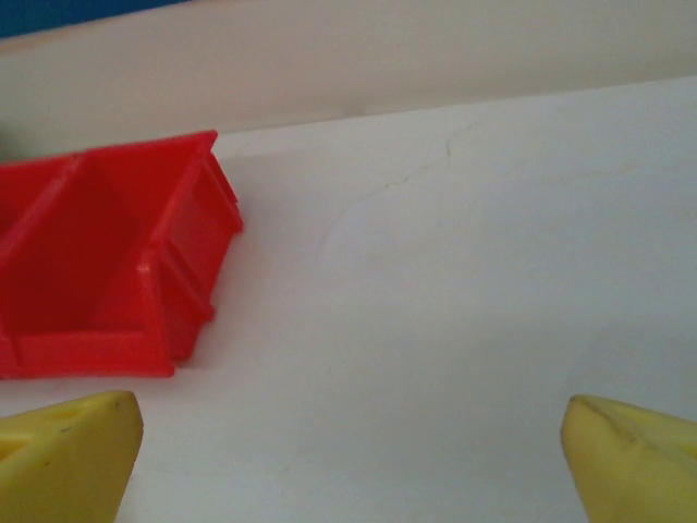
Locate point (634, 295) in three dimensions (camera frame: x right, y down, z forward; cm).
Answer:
(17.1, 2.0, 25.1)

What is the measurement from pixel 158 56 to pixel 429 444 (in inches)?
18.21

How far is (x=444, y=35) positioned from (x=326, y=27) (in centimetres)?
11.3

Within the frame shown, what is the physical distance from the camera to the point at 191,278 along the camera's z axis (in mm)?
278

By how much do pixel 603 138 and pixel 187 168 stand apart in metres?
0.328

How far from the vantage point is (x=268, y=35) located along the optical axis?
1.385 feet

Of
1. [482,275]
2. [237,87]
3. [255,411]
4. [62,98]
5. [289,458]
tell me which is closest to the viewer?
[289,458]

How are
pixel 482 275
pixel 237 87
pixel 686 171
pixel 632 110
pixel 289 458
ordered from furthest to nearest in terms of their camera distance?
pixel 237 87 > pixel 632 110 > pixel 686 171 > pixel 482 275 > pixel 289 458

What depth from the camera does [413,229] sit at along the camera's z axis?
1.069 ft

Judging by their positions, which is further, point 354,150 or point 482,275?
point 354,150

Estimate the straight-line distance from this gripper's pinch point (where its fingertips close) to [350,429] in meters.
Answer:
0.151

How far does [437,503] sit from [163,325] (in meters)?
0.174

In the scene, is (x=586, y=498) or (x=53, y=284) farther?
(x=53, y=284)

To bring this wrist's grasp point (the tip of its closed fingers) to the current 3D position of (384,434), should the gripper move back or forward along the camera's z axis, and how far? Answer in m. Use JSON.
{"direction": "forward", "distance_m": 0.134}

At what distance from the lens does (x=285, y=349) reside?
10.90 inches

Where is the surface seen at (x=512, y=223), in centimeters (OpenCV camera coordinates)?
(12.0, -2.7, 30.8)

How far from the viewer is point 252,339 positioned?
0.288 metres

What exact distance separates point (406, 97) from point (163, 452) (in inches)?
15.24

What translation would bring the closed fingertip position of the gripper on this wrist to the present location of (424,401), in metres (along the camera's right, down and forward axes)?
(0.042, 0.044, 0.142)

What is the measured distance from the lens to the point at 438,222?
325mm

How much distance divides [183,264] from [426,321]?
15.7cm

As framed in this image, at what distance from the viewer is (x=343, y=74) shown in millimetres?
441

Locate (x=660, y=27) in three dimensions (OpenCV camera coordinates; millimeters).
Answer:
(271, -202, 366)

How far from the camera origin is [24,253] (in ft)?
0.915

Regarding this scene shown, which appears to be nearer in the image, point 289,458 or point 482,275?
point 289,458

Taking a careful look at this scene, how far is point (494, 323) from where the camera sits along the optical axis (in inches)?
10.19

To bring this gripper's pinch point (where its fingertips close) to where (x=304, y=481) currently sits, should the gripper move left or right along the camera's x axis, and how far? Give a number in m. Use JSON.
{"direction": "left", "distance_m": 0.023}
